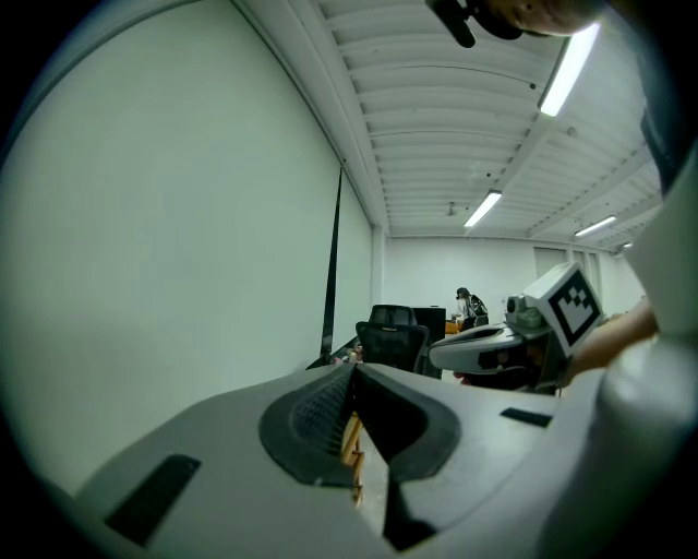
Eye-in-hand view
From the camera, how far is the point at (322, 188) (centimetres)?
127.1 centimetres
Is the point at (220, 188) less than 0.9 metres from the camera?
Yep
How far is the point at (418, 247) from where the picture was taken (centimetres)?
413.4 centimetres
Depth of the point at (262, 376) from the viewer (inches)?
26.5 inches
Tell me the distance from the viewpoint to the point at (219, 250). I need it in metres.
0.497 metres
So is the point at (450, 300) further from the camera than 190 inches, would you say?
Nope
